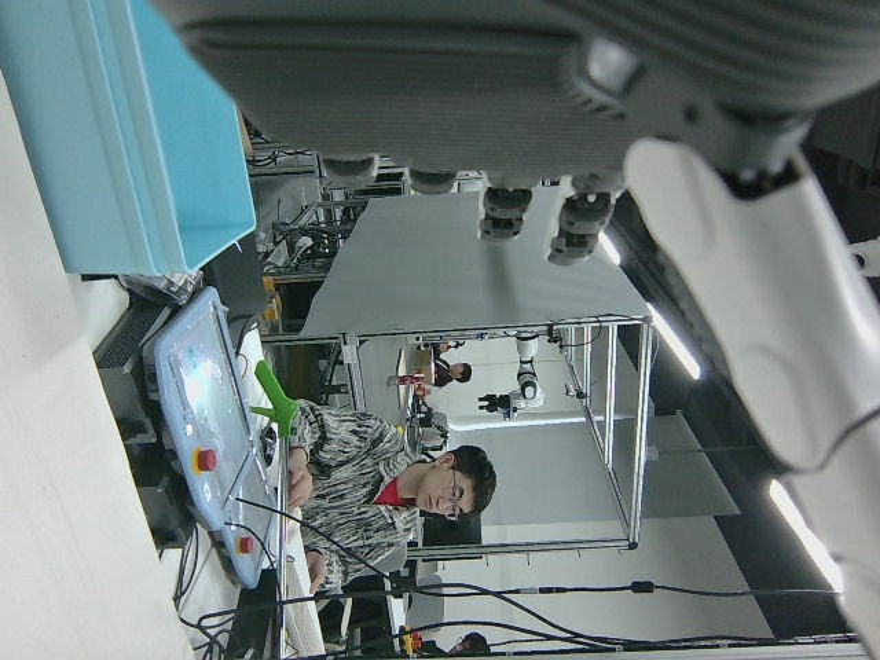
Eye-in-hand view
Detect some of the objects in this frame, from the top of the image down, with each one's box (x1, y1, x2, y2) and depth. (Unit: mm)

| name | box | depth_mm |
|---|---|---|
| light blue plastic bin | [0, 0, 256, 275] | 580 |
| green plastic object | [250, 360, 298, 436] | 1284 |

